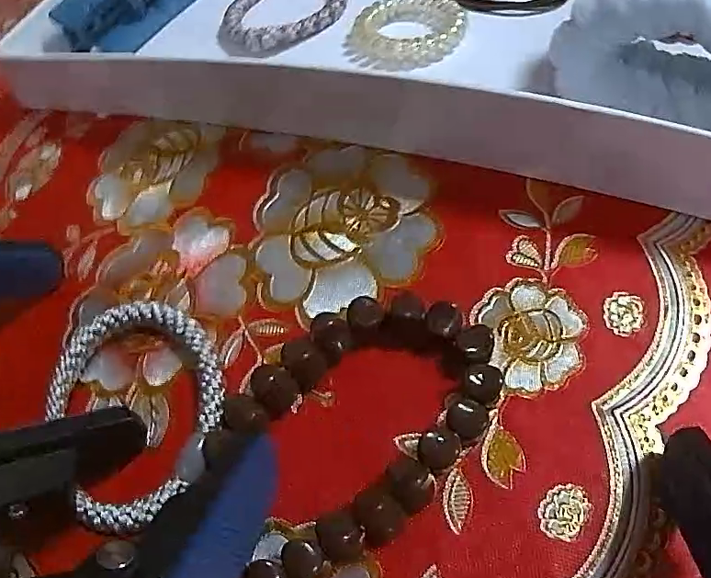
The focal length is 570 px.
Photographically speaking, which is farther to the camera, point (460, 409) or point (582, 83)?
point (582, 83)

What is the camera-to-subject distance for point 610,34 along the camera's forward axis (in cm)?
13.1

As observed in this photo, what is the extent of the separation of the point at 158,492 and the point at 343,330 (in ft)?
0.195

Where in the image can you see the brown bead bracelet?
[396, 418]

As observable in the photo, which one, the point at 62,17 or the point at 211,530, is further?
the point at 62,17

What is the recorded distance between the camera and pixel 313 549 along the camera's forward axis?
110mm

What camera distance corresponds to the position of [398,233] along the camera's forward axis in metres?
0.153

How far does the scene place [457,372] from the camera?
0.128 metres

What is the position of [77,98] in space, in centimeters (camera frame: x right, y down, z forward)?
(-11.9, -7.7, 20.8)

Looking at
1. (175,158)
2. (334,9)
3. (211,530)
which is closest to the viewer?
(211,530)

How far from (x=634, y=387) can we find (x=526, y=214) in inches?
2.21

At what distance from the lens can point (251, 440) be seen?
0.110 m

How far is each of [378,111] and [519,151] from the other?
0.041 metres

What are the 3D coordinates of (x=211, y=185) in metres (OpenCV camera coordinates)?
(-0.047, -0.033, 0.175)

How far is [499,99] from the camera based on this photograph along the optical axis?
132 millimetres

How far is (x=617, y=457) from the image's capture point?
11.0 centimetres

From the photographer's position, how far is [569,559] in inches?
3.98

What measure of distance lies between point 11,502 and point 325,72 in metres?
0.130
